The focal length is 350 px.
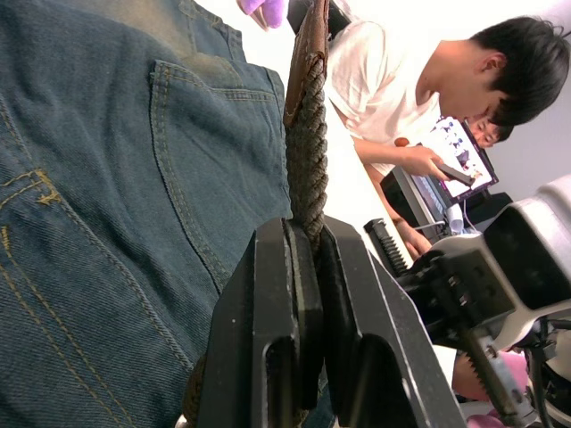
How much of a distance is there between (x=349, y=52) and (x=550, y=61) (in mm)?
461

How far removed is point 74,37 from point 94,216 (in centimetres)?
12.0

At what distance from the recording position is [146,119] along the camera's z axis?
0.250 metres

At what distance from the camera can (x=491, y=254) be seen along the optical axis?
160 mm

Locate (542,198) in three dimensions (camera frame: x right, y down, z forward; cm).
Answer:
(10.6, -0.6, 14.3)

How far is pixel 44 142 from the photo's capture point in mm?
182

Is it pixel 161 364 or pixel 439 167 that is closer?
pixel 161 364

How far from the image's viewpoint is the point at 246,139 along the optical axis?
34.1cm

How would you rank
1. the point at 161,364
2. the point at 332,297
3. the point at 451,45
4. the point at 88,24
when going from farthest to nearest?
1. the point at 451,45
2. the point at 88,24
3. the point at 161,364
4. the point at 332,297

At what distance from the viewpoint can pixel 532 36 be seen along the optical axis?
798mm

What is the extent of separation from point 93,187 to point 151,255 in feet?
0.159

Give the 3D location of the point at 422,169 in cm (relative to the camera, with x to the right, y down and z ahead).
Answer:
(36.5, -11.6, 93.2)

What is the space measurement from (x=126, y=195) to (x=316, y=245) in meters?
0.168

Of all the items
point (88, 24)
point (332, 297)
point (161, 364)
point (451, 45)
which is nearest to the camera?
point (332, 297)

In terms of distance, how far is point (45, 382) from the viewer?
13.6 centimetres

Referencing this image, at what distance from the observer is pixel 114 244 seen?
0.600ft

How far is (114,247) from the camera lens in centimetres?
18.2

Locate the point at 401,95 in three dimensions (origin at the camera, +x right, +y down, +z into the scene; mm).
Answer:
(307, -309, 919)

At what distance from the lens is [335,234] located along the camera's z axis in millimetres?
76

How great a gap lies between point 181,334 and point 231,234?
0.111 meters

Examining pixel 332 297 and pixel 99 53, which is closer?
pixel 332 297

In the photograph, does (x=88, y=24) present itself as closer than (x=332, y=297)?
No

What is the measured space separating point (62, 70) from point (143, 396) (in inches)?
7.36
